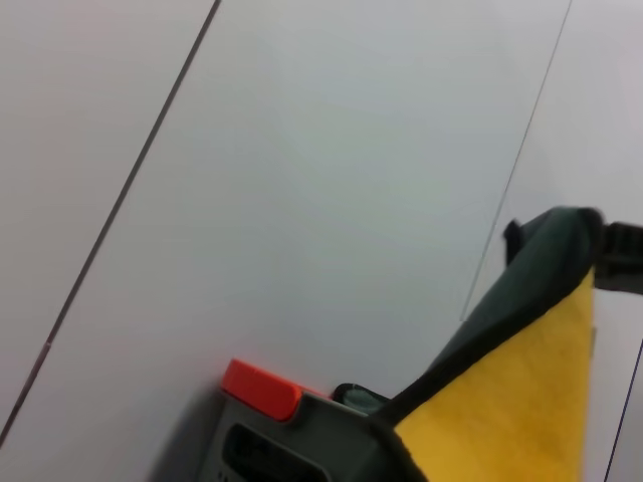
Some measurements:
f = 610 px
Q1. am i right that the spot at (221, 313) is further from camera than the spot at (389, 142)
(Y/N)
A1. N

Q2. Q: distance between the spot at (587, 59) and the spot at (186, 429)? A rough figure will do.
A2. 59 cm

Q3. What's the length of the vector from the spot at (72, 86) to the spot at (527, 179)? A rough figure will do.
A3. 47 cm

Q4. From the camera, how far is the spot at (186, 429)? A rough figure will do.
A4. 48 cm

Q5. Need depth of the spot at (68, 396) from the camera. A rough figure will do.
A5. 43 cm

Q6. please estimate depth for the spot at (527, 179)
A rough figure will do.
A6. 66 cm

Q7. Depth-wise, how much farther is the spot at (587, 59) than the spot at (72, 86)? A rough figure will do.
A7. 29 cm

